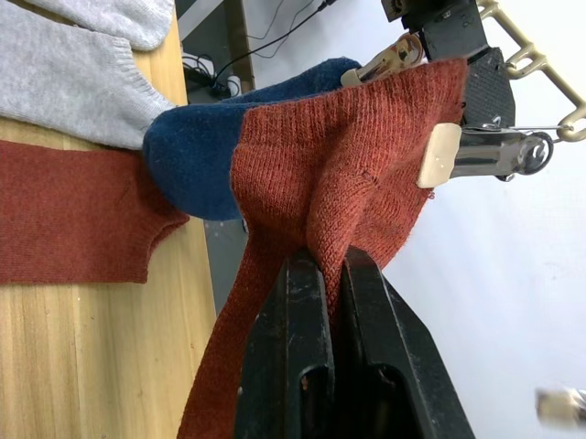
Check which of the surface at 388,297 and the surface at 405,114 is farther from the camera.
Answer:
In terms of distance to the camera, between the surface at 388,297 and the surface at 405,114 the larger belongs to the surface at 405,114.
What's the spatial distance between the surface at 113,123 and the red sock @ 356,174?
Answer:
The surface at 113,123 and the red sock @ 356,174 sit about 9.1 inches from each other.
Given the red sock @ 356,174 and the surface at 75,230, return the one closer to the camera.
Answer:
Of the red sock @ 356,174 and the surface at 75,230, nearest the camera position is the red sock @ 356,174.
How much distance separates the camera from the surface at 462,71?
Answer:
The camera is separated from the surface at 462,71 by 3.8 inches.
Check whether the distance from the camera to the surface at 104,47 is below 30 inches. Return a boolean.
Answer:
True
